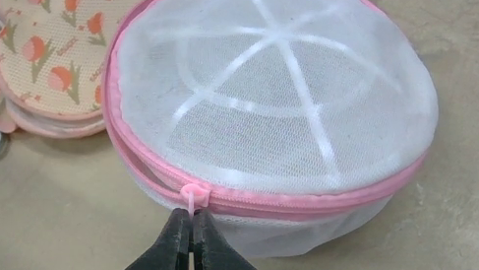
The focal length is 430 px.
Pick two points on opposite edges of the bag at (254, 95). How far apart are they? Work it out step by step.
True span ≈ 13.8 cm
Edges: (128, 17), (401, 186)
Span in pixels = √((401 - 128)² + (186 - 17)²) = 321 px
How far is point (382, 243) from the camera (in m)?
0.248
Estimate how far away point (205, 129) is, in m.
0.159
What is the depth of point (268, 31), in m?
0.177
